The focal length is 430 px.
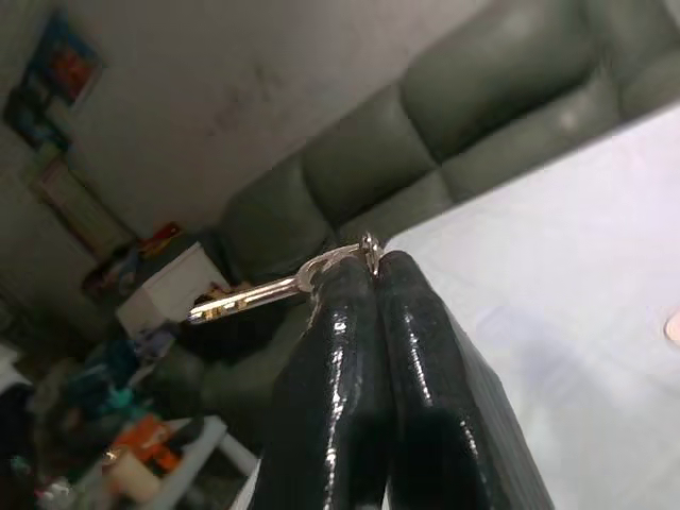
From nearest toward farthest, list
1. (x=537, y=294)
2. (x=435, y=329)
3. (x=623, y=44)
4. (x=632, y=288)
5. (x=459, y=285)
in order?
(x=435, y=329) → (x=632, y=288) → (x=537, y=294) → (x=459, y=285) → (x=623, y=44)

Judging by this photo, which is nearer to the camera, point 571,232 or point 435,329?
point 435,329

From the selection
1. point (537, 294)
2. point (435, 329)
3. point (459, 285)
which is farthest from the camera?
point (459, 285)

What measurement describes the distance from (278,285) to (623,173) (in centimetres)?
47.2

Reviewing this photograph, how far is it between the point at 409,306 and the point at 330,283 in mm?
18

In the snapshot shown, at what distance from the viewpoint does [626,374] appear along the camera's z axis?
26.2 centimetres

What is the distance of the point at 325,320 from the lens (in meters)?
0.068

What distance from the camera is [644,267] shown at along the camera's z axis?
0.328 metres

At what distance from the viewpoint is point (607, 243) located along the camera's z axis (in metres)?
0.379

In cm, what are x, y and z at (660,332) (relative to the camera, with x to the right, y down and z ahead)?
(20.3, 5.1, 27.2)

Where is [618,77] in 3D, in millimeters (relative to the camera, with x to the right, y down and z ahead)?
(681, -426, 1048)

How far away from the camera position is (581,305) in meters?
0.334

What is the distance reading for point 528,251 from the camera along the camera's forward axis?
0.448m

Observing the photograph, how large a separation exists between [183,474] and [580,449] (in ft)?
3.827

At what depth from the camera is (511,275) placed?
429 millimetres

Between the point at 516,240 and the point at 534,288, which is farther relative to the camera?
the point at 516,240

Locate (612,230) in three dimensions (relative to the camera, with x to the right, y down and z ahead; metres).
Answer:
(0.247, -0.020, 0.389)

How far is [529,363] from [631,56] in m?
1.052

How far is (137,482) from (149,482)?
0.030m

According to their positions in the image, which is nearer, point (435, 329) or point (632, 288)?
point (435, 329)

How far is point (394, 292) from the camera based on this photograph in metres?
0.076

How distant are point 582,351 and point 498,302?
4.36 inches

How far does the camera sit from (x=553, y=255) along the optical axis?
16.29 inches
